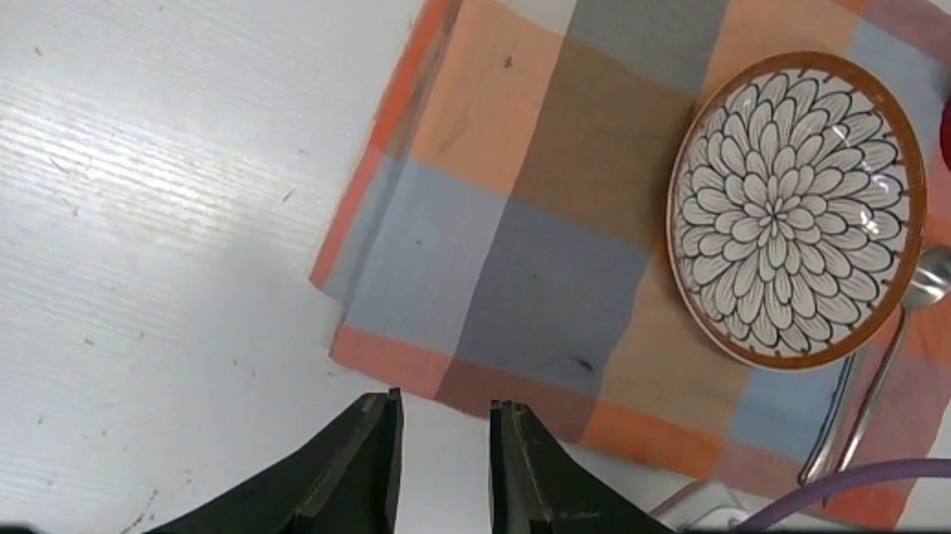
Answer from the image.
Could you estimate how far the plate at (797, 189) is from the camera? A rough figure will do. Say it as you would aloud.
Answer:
forty-nine centimetres
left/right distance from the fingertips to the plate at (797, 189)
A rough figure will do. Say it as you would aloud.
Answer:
twenty-three centimetres to the right
